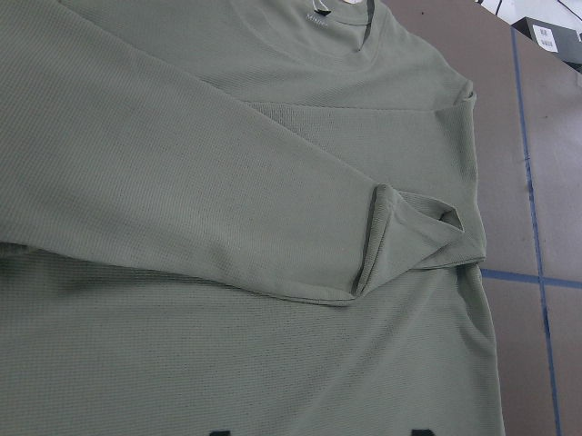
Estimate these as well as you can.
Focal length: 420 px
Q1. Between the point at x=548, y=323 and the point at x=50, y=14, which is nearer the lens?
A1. The point at x=50, y=14.

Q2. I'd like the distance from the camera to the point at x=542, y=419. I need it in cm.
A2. 51.0 cm.

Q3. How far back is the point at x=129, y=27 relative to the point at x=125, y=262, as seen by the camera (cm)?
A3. 5.2 cm.

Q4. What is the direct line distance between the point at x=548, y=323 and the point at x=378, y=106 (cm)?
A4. 37.4 cm.

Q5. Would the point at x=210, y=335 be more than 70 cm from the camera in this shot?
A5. No.

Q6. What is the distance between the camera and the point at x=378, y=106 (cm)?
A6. 45.1 cm.

